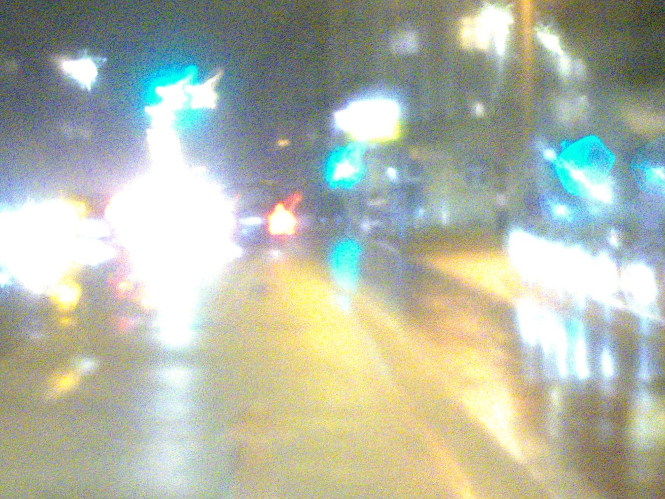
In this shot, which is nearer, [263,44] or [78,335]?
[78,335]

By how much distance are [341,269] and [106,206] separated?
10328 mm

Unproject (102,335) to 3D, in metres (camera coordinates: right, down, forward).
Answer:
(-2.19, 0.81, 16.55)

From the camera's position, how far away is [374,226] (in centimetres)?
5785

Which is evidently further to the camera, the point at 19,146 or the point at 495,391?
the point at 19,146

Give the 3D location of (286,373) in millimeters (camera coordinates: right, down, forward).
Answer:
(-348, 929, 13099)

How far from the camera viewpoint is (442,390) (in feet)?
40.6

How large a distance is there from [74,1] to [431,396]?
5536 centimetres

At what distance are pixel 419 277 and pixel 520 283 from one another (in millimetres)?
27147

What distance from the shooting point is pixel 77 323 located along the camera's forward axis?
57.8ft

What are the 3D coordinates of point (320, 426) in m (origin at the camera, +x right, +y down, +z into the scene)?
(-0.07, 1.03, 10.25)

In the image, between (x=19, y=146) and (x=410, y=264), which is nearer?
(x=410, y=264)

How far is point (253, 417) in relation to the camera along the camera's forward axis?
11146 mm

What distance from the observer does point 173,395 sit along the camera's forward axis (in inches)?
485

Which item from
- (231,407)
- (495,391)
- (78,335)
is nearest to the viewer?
(231,407)

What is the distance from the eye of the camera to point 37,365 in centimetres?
1388

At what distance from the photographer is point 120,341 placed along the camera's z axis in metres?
15.6

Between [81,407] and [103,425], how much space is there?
780 millimetres

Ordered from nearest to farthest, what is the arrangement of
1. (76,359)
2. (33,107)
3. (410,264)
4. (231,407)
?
(231,407)
(76,359)
(410,264)
(33,107)

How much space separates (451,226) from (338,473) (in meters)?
49.3

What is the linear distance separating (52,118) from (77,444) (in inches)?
2275

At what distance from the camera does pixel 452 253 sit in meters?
57.7

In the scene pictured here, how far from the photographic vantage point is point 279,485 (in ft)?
27.8
